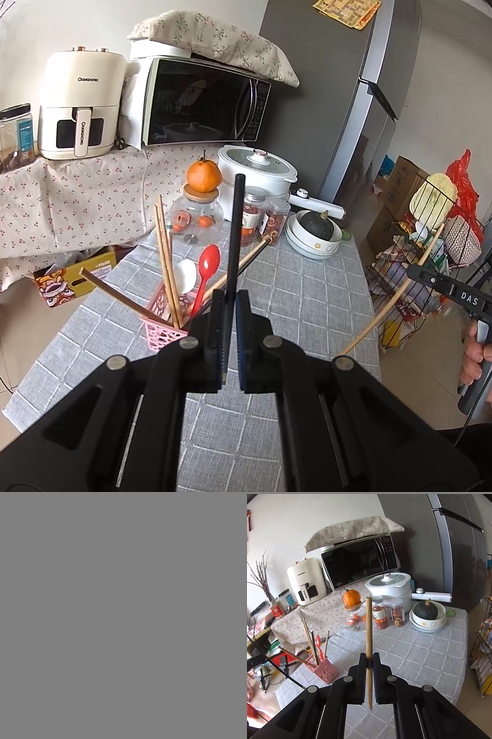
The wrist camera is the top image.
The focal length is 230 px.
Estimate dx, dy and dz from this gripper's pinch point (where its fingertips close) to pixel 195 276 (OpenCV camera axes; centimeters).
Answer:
(-5.8, 1.1, 17.6)

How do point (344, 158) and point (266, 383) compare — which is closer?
point (266, 383)

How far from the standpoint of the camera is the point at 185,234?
1.897ft

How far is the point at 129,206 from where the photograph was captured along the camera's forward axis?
637 millimetres

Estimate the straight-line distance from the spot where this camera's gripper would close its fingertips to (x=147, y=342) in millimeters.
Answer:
285

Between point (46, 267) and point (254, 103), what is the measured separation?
84.6 centimetres

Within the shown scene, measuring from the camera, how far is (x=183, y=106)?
1.756 ft

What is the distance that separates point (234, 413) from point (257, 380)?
30.2 centimetres

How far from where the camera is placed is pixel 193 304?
32.3 centimetres

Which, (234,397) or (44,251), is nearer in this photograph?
(234,397)

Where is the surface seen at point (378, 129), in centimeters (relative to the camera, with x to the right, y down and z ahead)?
(64.9, -54.6, 87.9)

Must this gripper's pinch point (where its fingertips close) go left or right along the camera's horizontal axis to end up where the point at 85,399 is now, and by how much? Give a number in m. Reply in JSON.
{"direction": "left", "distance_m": 0.037}

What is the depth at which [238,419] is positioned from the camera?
0.28m

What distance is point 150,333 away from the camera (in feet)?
0.95

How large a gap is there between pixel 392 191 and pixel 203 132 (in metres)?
1.08

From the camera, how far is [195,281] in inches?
12.17

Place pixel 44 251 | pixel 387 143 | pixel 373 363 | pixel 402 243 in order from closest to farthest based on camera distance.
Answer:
pixel 373 363 → pixel 44 251 → pixel 402 243 → pixel 387 143

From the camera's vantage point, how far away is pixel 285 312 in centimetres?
47.1

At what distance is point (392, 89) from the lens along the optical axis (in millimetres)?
730

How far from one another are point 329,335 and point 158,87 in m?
0.69

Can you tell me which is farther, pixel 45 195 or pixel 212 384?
pixel 45 195

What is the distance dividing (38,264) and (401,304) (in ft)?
3.66

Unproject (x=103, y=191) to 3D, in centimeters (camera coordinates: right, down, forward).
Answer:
(-39.7, -15.3, 55.1)

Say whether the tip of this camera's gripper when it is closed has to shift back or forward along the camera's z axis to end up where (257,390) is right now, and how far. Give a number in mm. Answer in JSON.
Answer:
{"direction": "back", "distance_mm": 62}

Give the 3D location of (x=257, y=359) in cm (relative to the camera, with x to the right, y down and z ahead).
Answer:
(0.5, 4.0, 7.5)

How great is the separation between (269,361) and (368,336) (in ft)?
1.68

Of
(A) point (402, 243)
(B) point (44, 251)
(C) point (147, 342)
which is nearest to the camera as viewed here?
(C) point (147, 342)
